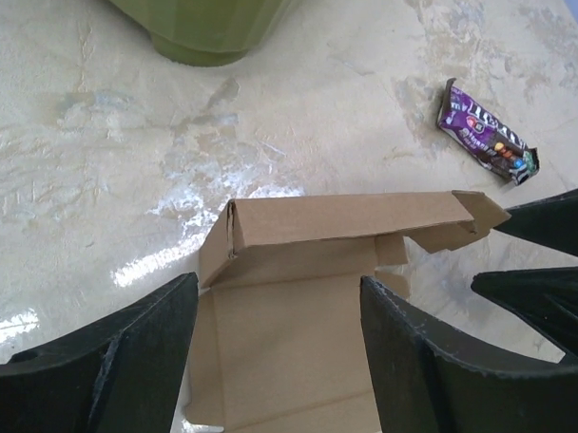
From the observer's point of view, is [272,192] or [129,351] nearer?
[129,351]

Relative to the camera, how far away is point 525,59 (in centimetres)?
43.1

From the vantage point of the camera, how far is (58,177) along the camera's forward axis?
21.1 cm

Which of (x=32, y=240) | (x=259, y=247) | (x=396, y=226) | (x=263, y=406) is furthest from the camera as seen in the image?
(x=263, y=406)

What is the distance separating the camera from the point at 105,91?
234mm

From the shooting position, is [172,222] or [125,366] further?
[172,222]

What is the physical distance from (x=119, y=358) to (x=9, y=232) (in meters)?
0.158

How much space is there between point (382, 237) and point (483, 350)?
20.0cm

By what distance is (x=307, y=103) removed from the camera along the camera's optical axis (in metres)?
0.291

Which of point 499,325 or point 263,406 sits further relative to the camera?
point 499,325

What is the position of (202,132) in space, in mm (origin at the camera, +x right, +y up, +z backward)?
(-58, 56, -251)

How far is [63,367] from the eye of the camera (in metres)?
0.064

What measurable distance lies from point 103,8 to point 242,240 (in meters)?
0.205

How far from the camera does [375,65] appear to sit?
0.331 m

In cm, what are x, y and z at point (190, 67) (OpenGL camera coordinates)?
(-6.8, 10.4, -26.0)

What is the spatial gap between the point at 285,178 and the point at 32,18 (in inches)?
7.21

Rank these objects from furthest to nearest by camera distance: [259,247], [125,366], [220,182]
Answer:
[220,182]
[259,247]
[125,366]

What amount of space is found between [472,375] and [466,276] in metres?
0.281

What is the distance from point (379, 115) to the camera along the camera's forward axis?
31.7 cm

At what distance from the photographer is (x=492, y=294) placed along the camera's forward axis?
0.208 metres

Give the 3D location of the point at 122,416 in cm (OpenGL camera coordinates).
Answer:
(-3.8, -4.6, -8.4)

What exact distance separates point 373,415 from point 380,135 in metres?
0.214

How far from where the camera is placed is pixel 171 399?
0.118m
